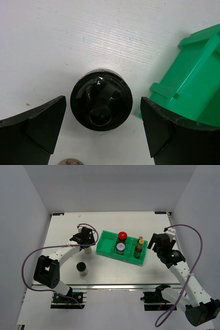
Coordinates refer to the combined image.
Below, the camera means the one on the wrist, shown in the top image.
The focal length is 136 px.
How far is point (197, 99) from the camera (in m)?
0.245
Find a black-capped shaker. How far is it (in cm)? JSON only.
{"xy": [101, 103], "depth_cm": 11.1}
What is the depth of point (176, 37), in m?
0.232
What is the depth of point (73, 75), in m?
0.236
